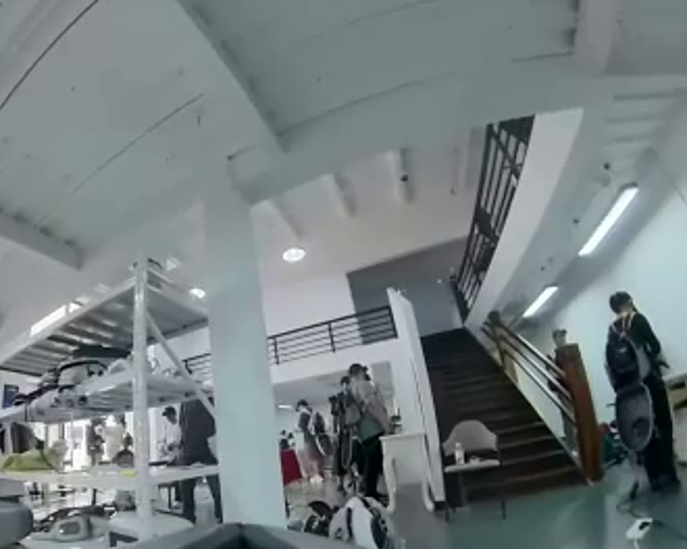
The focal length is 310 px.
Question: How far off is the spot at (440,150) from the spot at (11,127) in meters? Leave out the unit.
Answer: 6.50

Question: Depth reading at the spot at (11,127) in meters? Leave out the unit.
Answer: 1.08

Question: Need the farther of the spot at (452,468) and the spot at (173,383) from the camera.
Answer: spot at (452,468)

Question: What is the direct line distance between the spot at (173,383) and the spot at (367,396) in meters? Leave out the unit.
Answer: 2.29

